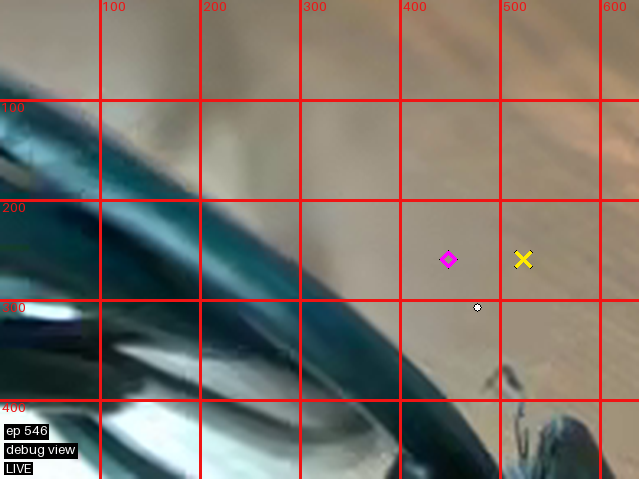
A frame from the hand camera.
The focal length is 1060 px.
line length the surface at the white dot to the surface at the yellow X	22mm
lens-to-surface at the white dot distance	351mm
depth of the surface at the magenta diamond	351mm
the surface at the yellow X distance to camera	349mm
